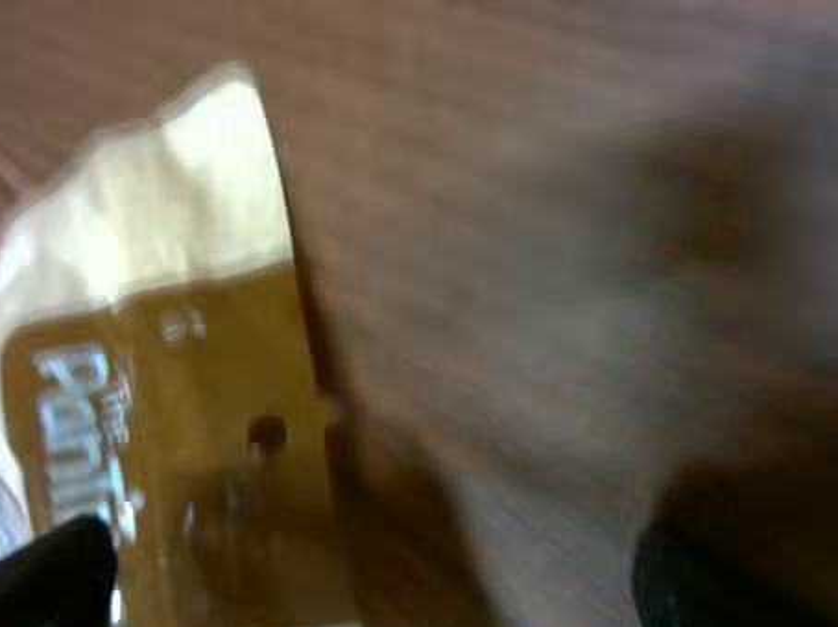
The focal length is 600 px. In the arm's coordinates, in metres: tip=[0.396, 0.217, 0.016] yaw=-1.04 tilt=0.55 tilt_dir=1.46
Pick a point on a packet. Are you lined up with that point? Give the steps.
Packet: at (122, 399)
Where the gripper would land: (432, 497)
Offset right in the image: about -0.061 m
Offset up in the image: about 0.016 m
Image right, in the arm's axes = (cos(yaw), sin(yaw)) = (cos(-1.04), sin(-1.04)) = (0.506, -0.862)
Image up, in the arm's axes = (-sin(yaw), cos(yaw)) = (0.862, 0.506)
Move = offset right * image right + offset up * image up = -0.061 * (0.506, -0.862) + 0.016 * (0.862, 0.506) = (-0.017, 0.061) m
New position = tip + move = (0.396, 0.217) + (-0.017, 0.061) = (0.379, 0.278) m
Length of the move = sqrt((-0.017)^2 + 0.061^2) = 0.063 m
Lined up (within 0.02 m)? 0.063 >= 0.02, so no
